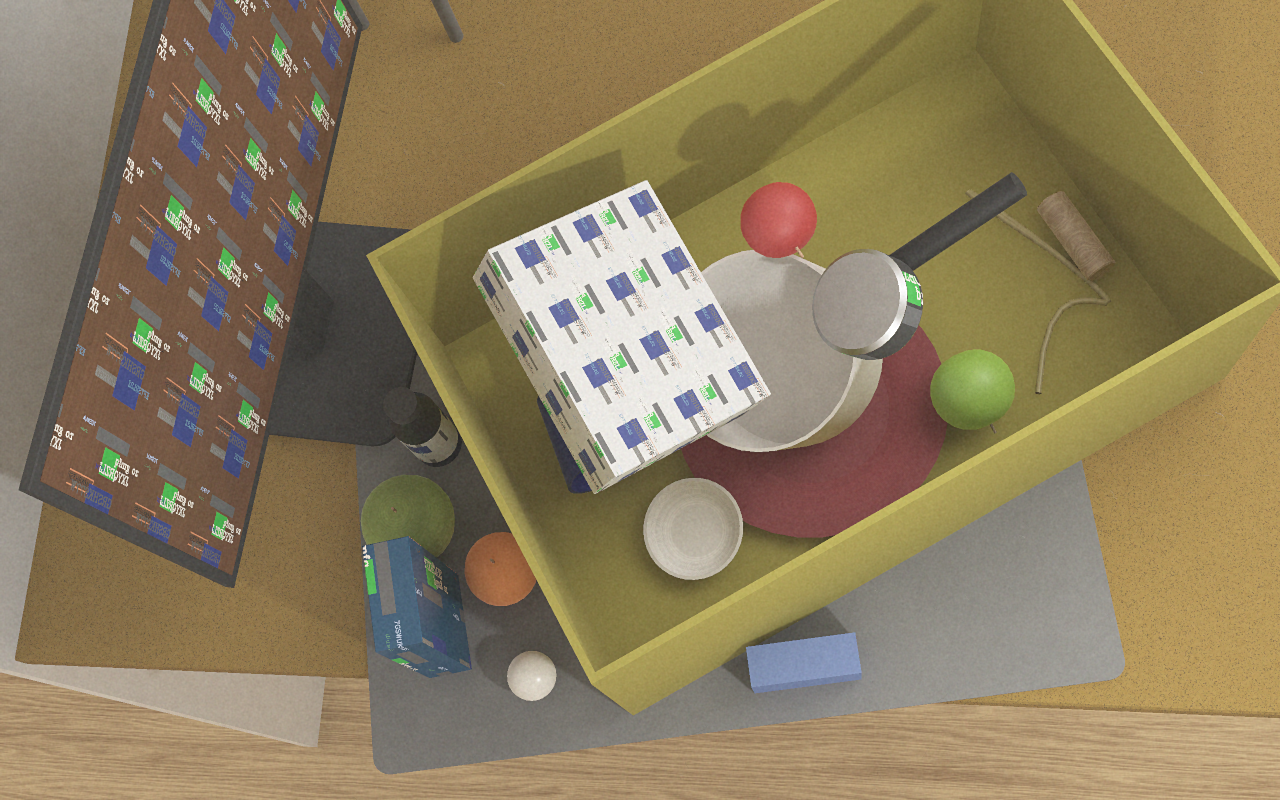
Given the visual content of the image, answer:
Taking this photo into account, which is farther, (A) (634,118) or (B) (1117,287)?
(B) (1117,287)

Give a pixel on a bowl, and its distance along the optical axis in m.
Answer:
(693, 528), 1.339 m

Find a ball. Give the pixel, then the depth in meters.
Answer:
(531,675), 1.288 meters

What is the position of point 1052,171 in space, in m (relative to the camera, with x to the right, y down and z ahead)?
(0.386, -0.214, 1.406)

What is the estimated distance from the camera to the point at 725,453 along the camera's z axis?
1356mm

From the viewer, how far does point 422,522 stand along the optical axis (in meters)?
1.313

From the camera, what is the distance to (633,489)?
136.7 cm

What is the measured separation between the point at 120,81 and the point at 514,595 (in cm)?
72.3

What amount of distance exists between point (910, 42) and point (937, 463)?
0.385 metres

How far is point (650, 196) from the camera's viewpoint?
123.8 centimetres

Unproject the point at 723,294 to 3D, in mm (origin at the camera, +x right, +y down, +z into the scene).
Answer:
(75, -95, 1350)

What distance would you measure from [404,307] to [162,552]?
0.271 metres

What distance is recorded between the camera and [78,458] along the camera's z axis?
1015 mm

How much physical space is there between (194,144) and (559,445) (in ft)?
1.313

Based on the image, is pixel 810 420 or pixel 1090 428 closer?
pixel 1090 428

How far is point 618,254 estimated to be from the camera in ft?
3.983

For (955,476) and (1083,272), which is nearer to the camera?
(955,476)

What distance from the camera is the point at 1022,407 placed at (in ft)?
4.401

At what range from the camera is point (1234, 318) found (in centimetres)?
112.0
